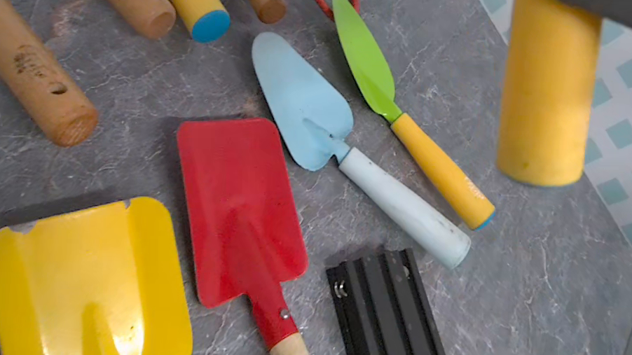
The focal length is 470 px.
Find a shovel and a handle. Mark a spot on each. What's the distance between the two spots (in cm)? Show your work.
Shovel: pixel (250, 255), depth ~ 25.2 cm
Handle: pixel (404, 206), depth ~ 32.1 cm
Difference in the image plane ~ 9.4 cm
Depth difference = 32.1 - 25.2 = 6.9 cm
Distance = sqrt(difference in the image plane**2 + depth difference**2) = sqrt(9.4**2 + 6.9**2) = 11.7 cm
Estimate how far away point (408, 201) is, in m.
0.321
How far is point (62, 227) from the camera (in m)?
0.190
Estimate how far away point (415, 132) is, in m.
0.381
